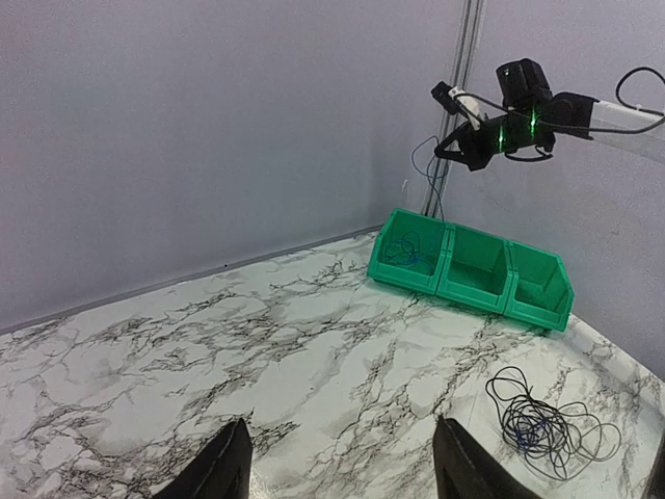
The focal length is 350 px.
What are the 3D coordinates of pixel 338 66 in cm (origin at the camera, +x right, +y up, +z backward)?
(-0.2, 33.2, -55.2)

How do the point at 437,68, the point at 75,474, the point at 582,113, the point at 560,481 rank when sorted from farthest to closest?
1. the point at 437,68
2. the point at 582,113
3. the point at 560,481
4. the point at 75,474

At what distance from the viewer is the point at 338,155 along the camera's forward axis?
0.66 metres

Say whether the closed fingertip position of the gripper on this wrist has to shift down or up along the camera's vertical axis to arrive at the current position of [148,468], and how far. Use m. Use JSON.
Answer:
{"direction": "down", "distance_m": 0.171}

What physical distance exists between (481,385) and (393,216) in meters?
0.35

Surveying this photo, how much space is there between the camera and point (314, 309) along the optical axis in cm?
54.1

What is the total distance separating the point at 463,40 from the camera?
2.182 feet

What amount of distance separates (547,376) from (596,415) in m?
0.10

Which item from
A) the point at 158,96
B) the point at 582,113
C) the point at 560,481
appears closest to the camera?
the point at 560,481

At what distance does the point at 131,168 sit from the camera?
440mm

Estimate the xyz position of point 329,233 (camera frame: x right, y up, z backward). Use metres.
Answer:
(-0.020, 0.049, -0.747)

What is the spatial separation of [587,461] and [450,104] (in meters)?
0.55

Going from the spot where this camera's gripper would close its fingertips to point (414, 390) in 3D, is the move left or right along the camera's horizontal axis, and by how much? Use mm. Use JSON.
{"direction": "right", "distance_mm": 96}

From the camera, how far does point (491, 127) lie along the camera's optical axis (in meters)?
0.47

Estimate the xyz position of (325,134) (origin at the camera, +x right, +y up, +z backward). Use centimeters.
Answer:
(-2.4, 22.2, -61.5)

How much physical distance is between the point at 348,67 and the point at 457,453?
0.63m

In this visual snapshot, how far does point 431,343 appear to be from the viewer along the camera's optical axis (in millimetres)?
501

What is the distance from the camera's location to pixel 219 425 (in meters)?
0.35

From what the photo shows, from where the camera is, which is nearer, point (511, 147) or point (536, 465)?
point (536, 465)

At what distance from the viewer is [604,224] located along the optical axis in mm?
550

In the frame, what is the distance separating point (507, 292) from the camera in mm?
531

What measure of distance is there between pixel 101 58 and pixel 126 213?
23.4 centimetres

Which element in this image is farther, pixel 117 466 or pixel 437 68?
pixel 437 68

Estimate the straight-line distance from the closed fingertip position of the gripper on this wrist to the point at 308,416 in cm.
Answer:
31.7

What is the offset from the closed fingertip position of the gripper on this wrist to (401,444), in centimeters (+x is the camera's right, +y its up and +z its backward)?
(7.0, -16.1, -26.4)

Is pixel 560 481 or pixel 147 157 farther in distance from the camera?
pixel 147 157

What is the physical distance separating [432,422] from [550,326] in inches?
11.26
